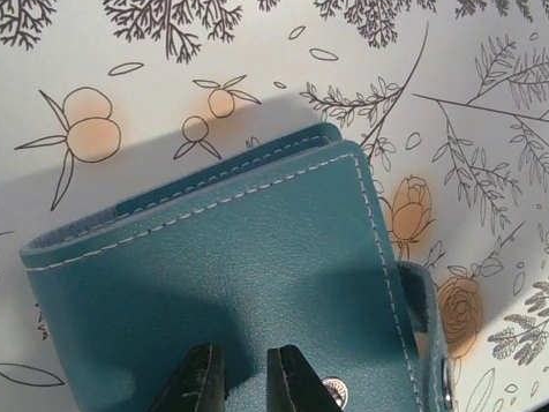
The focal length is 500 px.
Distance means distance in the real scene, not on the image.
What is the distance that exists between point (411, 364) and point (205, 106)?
0.250ft

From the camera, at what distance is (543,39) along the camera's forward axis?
18.2 centimetres

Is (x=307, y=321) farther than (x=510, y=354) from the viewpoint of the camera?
No

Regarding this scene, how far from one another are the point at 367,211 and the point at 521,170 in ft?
0.307

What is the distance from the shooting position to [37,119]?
92 millimetres

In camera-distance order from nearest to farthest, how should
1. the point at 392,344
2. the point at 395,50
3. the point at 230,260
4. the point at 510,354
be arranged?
1. the point at 230,260
2. the point at 392,344
3. the point at 395,50
4. the point at 510,354

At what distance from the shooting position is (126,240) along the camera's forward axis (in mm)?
87

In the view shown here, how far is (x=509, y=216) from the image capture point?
17.5 centimetres

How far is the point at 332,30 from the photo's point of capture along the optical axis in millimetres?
130

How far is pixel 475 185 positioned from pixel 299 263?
0.087m

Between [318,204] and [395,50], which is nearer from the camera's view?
[318,204]

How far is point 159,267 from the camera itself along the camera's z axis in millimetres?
90

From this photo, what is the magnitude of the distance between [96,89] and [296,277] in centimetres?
5.6

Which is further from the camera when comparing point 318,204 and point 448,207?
point 448,207

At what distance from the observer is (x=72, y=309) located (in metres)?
0.086

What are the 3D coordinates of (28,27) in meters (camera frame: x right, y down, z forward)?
(-0.047, -0.034, 0.090)

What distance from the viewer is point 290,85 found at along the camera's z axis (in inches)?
4.86

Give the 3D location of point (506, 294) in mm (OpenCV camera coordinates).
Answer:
(79, 30, 176)

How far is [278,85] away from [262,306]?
0.054m

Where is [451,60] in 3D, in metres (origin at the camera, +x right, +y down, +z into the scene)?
(0.054, -0.045, 0.156)

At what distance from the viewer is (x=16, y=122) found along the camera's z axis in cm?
9.0

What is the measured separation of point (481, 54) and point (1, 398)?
16.2 cm

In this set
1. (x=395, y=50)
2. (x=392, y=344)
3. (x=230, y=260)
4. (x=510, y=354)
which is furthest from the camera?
(x=510, y=354)
